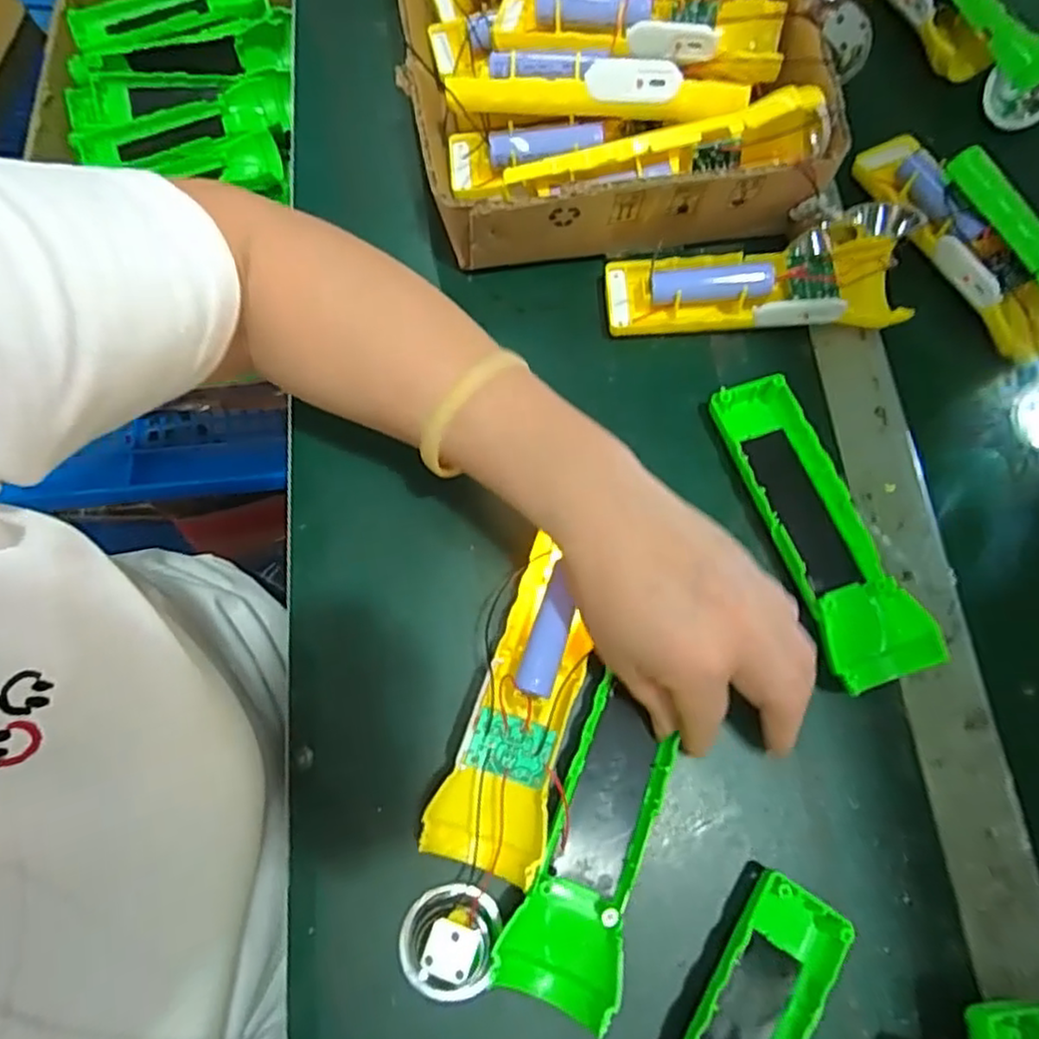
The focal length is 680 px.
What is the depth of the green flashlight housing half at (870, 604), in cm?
34.6
